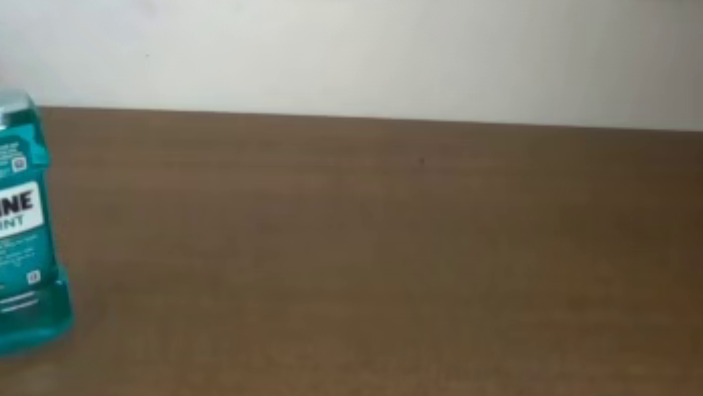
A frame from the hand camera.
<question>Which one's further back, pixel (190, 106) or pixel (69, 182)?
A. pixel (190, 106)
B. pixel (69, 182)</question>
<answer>A</answer>
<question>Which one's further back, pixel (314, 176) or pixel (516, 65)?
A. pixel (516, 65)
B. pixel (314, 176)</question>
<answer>A</answer>
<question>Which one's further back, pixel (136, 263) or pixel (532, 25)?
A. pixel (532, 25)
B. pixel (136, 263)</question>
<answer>A</answer>
